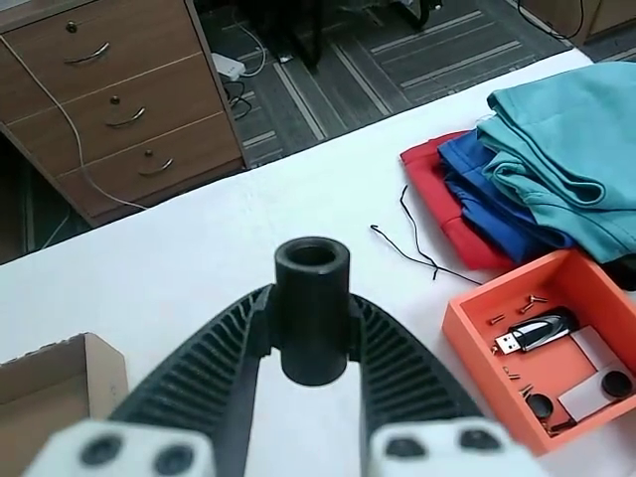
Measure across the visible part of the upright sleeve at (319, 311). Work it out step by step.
Actual size: about 2.2 cm
Endpoints: (273, 310), (350, 312)
Size in pixels = sqrt((350 - 273)^2 + (312 - 310)^2) = 77 px
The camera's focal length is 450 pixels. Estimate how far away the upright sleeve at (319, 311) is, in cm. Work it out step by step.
Depth = focal length * actual size / size in pixels = 450 * 2.2 / 77 = 12.9 cm
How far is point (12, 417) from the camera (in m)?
0.34
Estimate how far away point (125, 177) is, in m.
1.23
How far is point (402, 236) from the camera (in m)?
0.38
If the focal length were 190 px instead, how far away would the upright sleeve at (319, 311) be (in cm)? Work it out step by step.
Depth = focal length * actual size / size in pixels = 190 * 2.2 / 77 = 5.4 cm
